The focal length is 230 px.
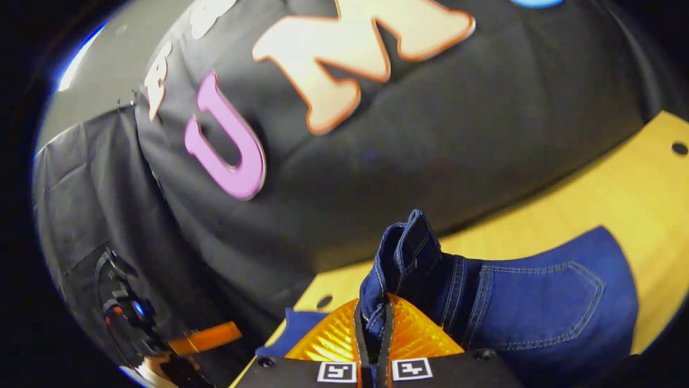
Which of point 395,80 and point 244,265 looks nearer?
point 395,80

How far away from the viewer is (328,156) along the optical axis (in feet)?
1.413

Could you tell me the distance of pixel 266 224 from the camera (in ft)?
1.937

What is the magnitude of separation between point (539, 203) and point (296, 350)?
402 millimetres

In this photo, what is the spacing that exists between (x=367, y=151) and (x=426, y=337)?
1.135ft

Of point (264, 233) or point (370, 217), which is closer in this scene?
point (370, 217)

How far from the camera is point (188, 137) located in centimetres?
50.7

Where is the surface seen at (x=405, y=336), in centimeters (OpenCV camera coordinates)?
(2.5, 7.2, 8.0)

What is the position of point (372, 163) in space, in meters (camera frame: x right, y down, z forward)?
(0.049, -0.061, 0.392)

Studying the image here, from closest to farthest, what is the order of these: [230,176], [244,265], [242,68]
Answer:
[242,68] → [230,176] → [244,265]

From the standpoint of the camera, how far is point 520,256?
0.228 meters

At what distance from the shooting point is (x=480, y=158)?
305 millimetres

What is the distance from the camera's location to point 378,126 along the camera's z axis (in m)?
0.354

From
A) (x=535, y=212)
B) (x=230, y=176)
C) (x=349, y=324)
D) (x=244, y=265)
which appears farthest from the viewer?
(x=244, y=265)

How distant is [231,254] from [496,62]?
2.909ft

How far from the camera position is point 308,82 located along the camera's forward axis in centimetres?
36.9

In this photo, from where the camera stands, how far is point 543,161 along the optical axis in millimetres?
257

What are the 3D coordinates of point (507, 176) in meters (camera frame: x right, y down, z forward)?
(0.259, -0.034, 0.297)

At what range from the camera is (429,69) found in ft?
0.891

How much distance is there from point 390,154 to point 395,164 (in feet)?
0.070

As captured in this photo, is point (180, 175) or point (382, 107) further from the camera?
point (180, 175)

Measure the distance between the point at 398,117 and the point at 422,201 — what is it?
171 millimetres

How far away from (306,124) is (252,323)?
90.7 centimetres
